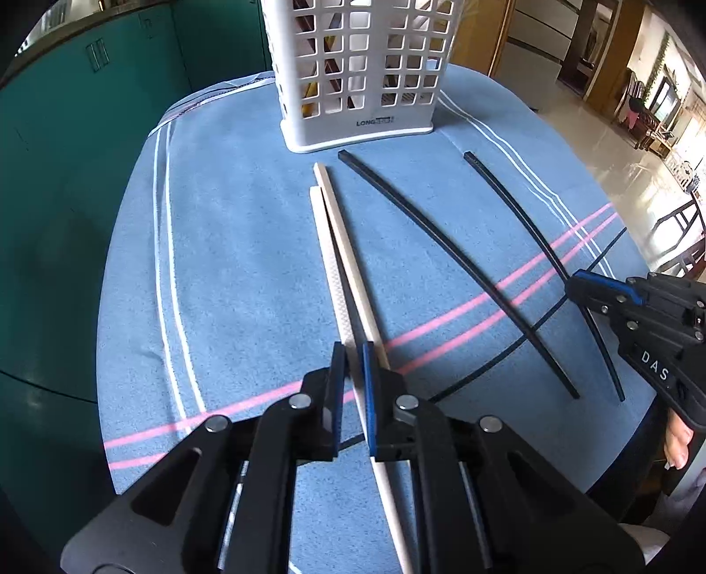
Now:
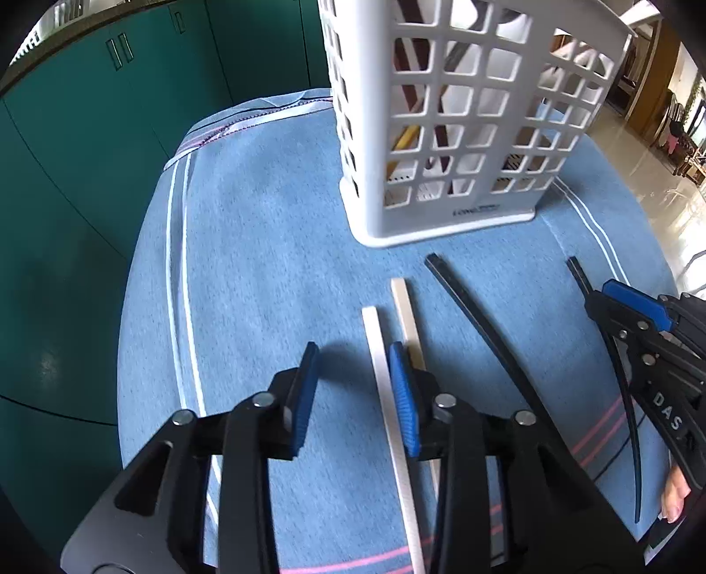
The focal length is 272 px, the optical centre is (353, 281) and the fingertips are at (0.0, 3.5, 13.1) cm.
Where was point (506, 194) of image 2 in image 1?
[396, 107]
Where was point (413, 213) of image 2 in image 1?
[327, 125]
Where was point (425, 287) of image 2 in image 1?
[338, 170]
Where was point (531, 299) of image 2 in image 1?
[428, 175]
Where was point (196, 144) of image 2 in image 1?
[174, 116]
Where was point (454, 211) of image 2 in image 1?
[357, 122]
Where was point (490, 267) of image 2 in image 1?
[392, 158]
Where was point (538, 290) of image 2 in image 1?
[434, 171]
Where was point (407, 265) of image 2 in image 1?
[326, 159]
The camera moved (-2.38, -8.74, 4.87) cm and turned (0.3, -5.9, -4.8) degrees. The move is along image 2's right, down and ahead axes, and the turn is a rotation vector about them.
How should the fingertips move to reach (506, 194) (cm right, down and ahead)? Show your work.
Same point in image 1: (396, 107)
Lens distortion: too large to triangulate
Depth ~ 13.7 cm
Right of the camera ~ 9.1 cm
Down from the camera ~ -5.2 cm
From the fingertips = (right, down, depth) - fingertips = (9.1, -5.2, 13.7) - (0.0, 3.5, 13.1) = (9.1, -8.7, 0.6) cm
Between the fingers? no
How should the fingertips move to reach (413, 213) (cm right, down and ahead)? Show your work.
Same point in image 1: (327, 125)
Lens distortion: too large to triangulate
Depth ~ 14.0 cm
Right of the camera = (x - centre x) * depth / focal length = (413 - 353) * 14.0 / 272 = 3.1 cm
Down from the camera = (y - centre y) * depth / focal length = (213 - 281) * 14.0 / 272 = -3.5 cm
From the fingertips = (right, down, depth) - fingertips = (3.1, -3.5, 14.0) - (0.0, 3.5, 13.1) = (3.1, -7.0, 0.9) cm
Between the fingers? no
